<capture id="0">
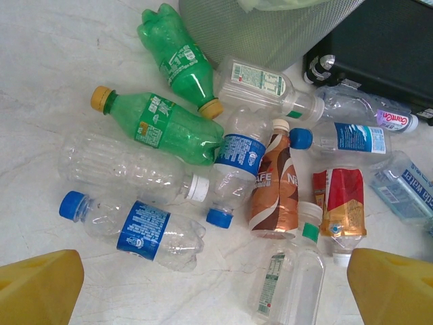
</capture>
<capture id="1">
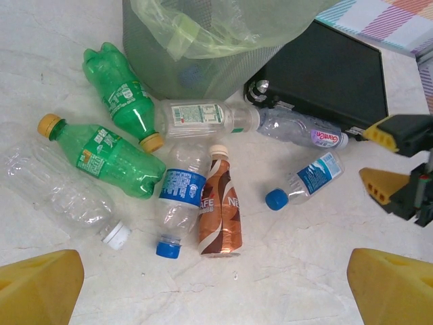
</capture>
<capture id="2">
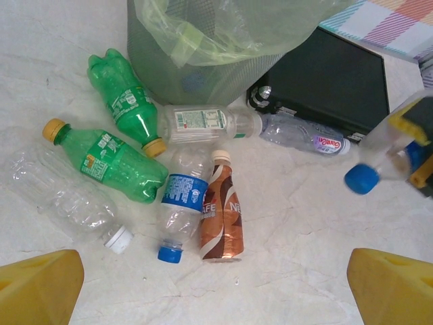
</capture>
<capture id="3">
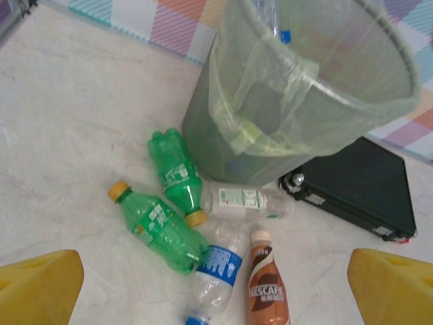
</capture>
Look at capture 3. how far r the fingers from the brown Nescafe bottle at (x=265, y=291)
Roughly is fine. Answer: Approx. 32 cm.
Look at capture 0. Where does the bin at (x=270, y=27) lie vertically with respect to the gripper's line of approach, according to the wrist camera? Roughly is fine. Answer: 8 cm up.
